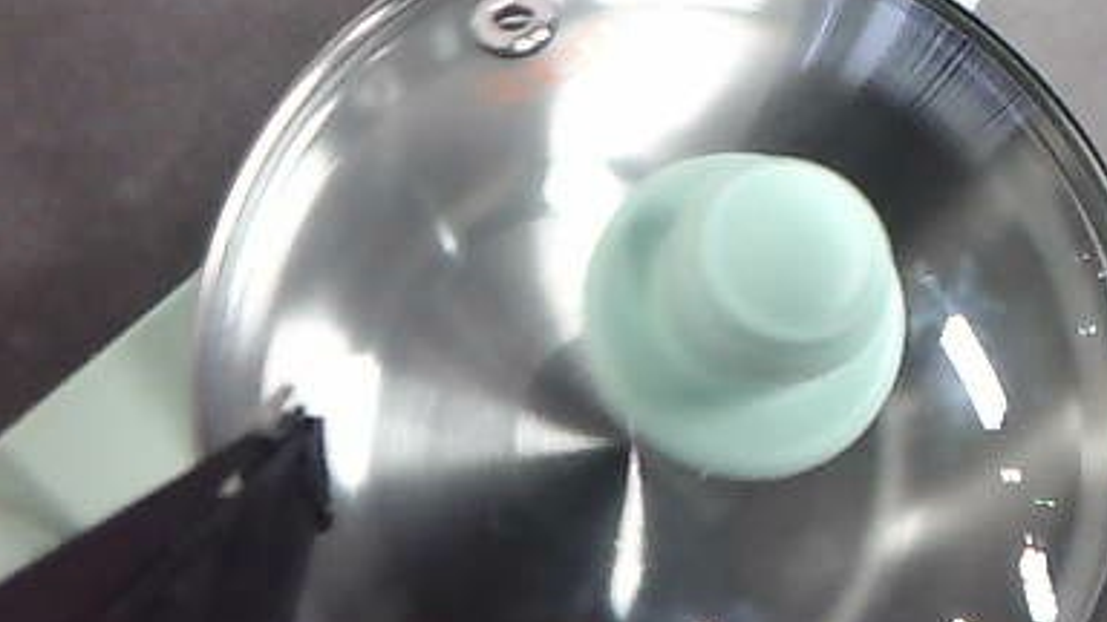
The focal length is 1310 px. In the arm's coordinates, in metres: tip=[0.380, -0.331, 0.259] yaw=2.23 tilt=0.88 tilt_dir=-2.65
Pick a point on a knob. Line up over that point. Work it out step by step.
Knob: pixel (745, 312)
Going straight down, the gripper lands at: (642, 609)
Offset right in the picture ≈ 0.006 m
Offset up in the picture ≈ 0.027 m
Picture right, in the arm's axes = (cos(yaw), sin(yaw)) = (cos(2.23), sin(2.23)) = (-0.612, 0.790)
Picture up, in the arm's axes = (-sin(yaw), cos(yaw)) = (-0.790, -0.612)
Move = offset right · picture right + offset up · picture up = 0.006 · (-0.612, 0.790) + 0.027 · (-0.790, -0.612) = (-0.025, -0.012) m
Target = tip + move = (0.380, -0.331) + (-0.025, -0.012) = (0.355, -0.343) m
Distance to move = √((-0.025)² + (-0.012)²) = 0.028 m
Already lined up (within 0.02 m)? 0.028 ≥ 0.02, so no
